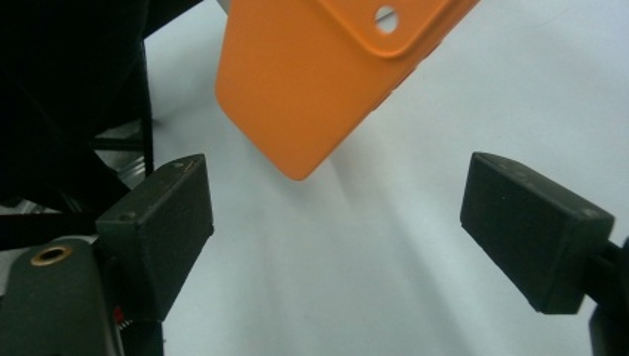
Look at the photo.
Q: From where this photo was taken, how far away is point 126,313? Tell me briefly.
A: About 0.068 m from the camera.
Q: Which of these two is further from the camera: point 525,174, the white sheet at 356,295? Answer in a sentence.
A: I'd go with the white sheet at 356,295.
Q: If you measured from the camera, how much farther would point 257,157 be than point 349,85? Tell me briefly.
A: Approximately 0.151 m.
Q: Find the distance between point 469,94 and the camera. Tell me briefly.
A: 0.223 m or so.
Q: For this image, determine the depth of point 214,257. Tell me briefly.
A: 0.237 m or so.
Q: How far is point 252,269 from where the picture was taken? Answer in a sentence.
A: I'd say 0.220 m.
